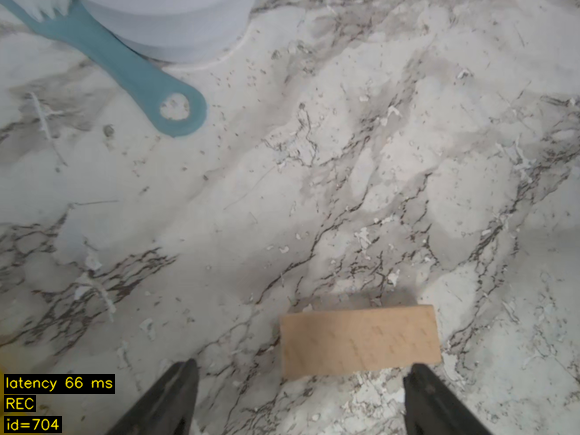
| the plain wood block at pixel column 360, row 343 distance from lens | 139 mm |
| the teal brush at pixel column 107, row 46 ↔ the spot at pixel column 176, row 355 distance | 160 mm |
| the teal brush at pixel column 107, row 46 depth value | 167 mm |
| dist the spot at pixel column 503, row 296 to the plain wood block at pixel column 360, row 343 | 92 mm |
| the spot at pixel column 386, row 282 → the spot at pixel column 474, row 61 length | 159 mm |
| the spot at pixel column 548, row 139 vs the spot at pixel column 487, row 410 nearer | the spot at pixel column 487, row 410 |
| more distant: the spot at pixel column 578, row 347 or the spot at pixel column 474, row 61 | the spot at pixel column 474, row 61 |
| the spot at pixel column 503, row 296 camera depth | 166 mm |
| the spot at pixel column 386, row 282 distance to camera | 161 mm |
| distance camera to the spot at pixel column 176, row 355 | 143 mm |
